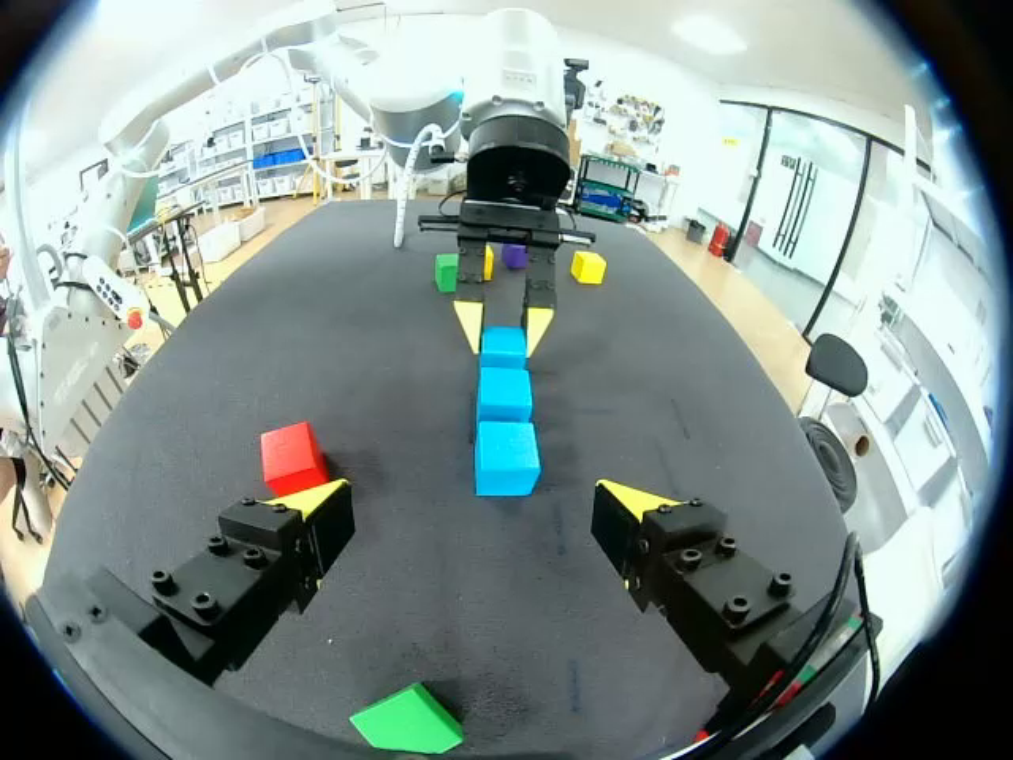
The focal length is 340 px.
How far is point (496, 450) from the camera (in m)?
0.162
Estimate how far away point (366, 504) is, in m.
0.160
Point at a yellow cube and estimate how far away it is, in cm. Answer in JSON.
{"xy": [589, 265], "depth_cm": 37.1}
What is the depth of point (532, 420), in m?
0.219
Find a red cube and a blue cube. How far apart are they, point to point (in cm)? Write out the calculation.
Red cube: at (290, 452), depth ≈ 14.3 cm
Blue cube: at (508, 467), depth ≈ 15.7 cm
Offset across the image ≈ 10.9 cm
Depth offset = 15.7 - 14.3 = 1.4 cm
Distance = sqrt(offset across the image^2 + depth offset^2) = sqrt(10.9^2 + 1.4^2) = 11.0 cm
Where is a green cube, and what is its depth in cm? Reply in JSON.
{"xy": [448, 260], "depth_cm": 32.2}
